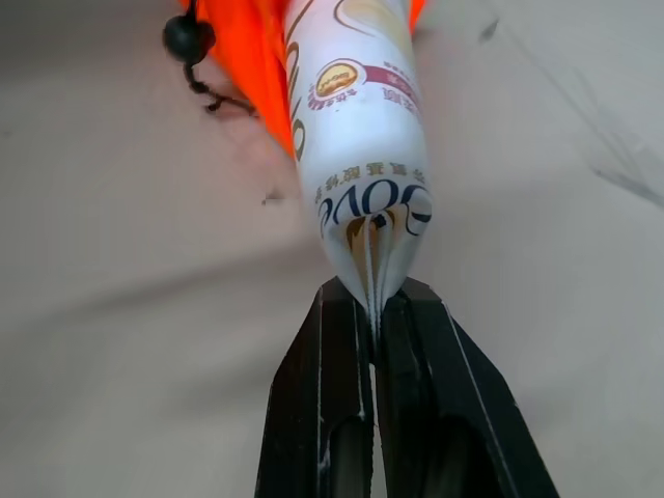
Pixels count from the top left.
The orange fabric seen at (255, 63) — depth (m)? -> 0.153m
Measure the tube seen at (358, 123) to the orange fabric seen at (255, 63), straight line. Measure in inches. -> 3.4in
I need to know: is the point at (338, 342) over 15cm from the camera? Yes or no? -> no
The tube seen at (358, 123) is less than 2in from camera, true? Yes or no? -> no
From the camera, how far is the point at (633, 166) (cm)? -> 24.1cm
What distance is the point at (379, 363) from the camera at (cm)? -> 7.4cm
